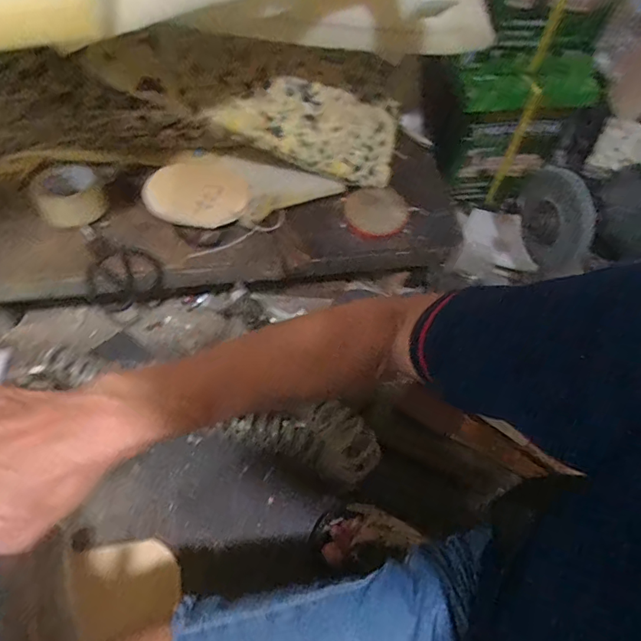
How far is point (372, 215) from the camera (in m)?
0.743
